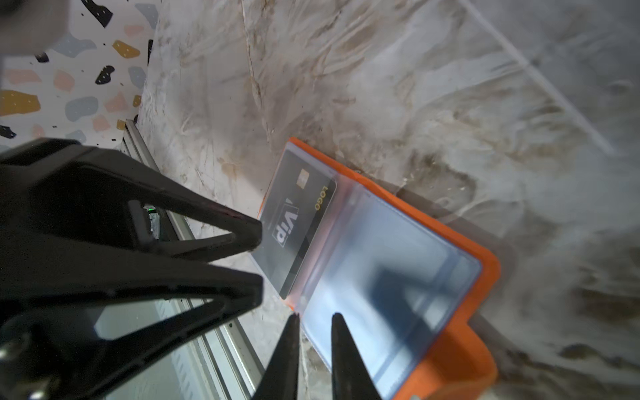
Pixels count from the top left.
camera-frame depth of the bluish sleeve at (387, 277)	11.4 cm.
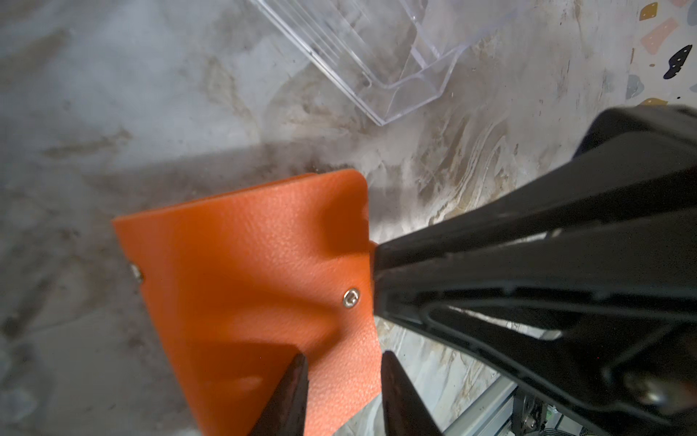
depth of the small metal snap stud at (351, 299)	10.3 cm.
